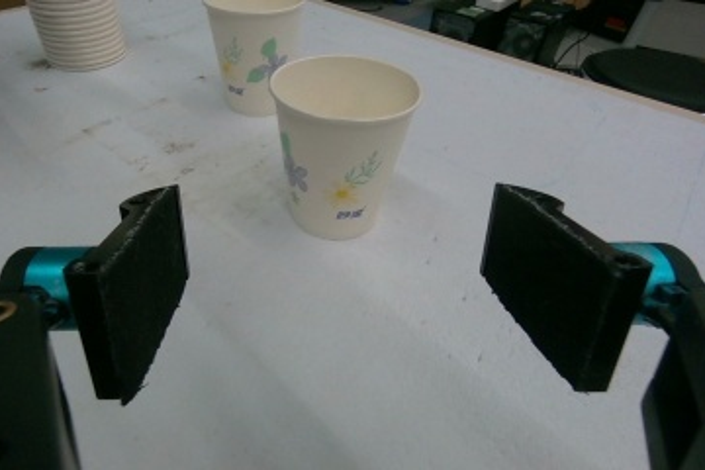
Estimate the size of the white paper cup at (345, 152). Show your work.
Real size ≈ 9.7 cm
Endpoints: (345, 57), (345, 237)
Size in the image = 237 − 57 = 180 px
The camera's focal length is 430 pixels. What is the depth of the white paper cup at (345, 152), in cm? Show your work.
Depth = focal length × real size ÷ size in the image = 430 × 9.7 ÷ 180 = 23.2 cm
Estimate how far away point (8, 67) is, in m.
0.392
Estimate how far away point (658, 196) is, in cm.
27.8
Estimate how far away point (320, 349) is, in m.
0.191
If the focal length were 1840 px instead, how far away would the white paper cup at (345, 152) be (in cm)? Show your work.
Depth = focal length × real size ÷ size in the image = 1840 × 9.7 ÷ 180 = 99.2 cm
